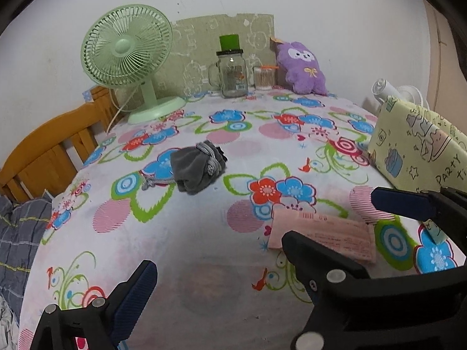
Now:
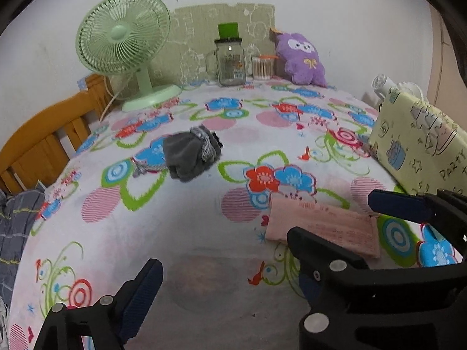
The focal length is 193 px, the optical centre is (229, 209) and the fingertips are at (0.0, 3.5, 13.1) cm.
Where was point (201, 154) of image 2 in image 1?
[207, 169]
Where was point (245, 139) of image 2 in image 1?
[248, 152]
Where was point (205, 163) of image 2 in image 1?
[211, 177]
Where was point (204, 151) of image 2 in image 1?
[210, 165]
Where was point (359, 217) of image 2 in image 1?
[356, 224]
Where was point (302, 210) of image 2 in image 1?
[302, 220]
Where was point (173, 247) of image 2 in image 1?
[182, 256]
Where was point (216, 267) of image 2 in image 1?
[222, 274]
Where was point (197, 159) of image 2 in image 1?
[203, 173]
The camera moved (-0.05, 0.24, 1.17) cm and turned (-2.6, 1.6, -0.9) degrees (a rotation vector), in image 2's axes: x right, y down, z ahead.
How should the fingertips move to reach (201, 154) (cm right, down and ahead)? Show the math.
Same point in image 1: (207, 169)
Lens distortion: small
Corrected for the turn = (207, 169) rotated by (2.6, -1.6, 0.9) degrees = (202, 159)
Parallax in y = 159 - 154 = 5 px, too small to triangulate
Depth: about 17.3 cm
Right of the camera: about -2.5 cm
Down from the camera: about -5.1 cm
Offset = (right, down, depth) - fingertips = (-2.5, -5.1, 17.3) - (0.0, 3.5, 13.1) = (-2.5, -8.6, 4.2) cm
Between the fingers? no
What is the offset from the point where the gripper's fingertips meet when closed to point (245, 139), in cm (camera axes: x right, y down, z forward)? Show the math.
Same point in image 1: (248, 152)
Lens distortion: small
Corrected for the turn = (248, 152) rotated by (2.6, -1.6, 0.9) degrees = (244, 143)
Parallax in y = 143 - 139 = 4 px, too small to triangulate
Depth: about 23.3 cm
Right of the camera: about 2.1 cm
Down from the camera: about -8.9 cm
Offset = (right, down, depth) - fingertips = (2.1, -8.9, 23.3) - (0.0, 3.5, 13.1) = (2.1, -12.4, 10.2) cm
Between the fingers? no
